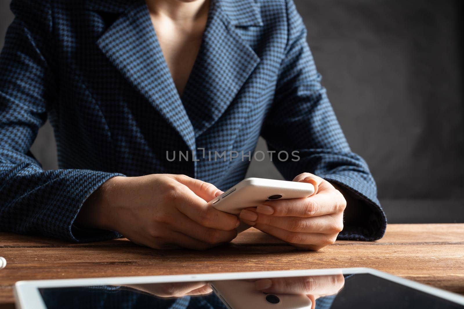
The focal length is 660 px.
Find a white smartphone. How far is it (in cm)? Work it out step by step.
Location: (259, 193)
Opposite edges: (208, 203), (312, 185)
Size in the image = √((312 − 208)² + (203 − 185)²) = 106 px
Real size ≈ 10.5 cm
Distance = focal length × real size / size in the image = 660 × 10.5 / 106 = 65.4 cm
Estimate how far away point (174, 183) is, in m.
0.693
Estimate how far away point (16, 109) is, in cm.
88.7
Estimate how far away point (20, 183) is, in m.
0.786
